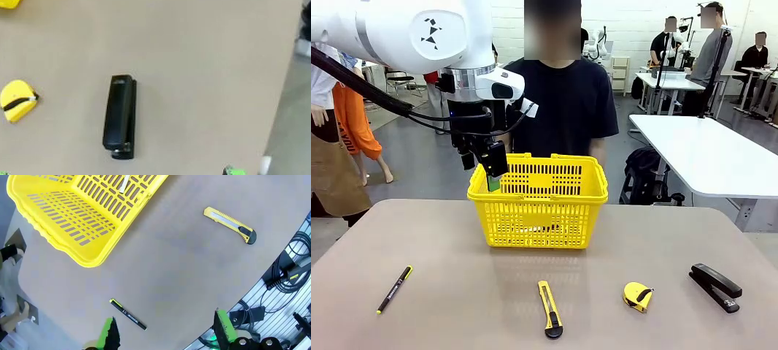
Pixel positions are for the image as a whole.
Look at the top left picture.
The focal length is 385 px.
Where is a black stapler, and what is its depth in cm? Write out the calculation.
Position in the image: (120, 113)
Edges: (117, 158), (121, 75)
Size in pixels = √((121 − 117)² + (158 − 75)²) = 83 px
Actual size ≈ 11.8 cm
Depth = focal length × actual size ÷ size in pixels = 385 × 11.8 ÷ 83 = 54.7 cm
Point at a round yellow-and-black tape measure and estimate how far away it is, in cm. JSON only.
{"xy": [18, 100], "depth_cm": 61.3}
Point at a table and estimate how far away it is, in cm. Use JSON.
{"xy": [186, 10], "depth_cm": 60.2}
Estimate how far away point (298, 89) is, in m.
1.37
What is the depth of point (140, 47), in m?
0.60
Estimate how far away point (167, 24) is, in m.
0.60
